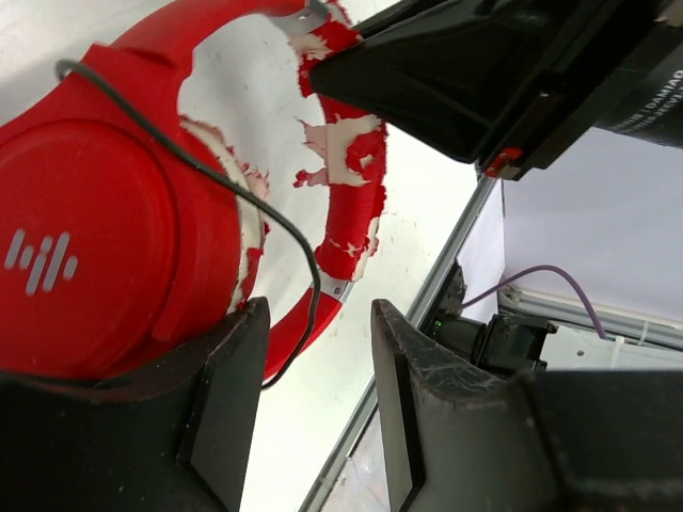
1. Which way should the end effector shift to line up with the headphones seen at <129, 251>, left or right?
left
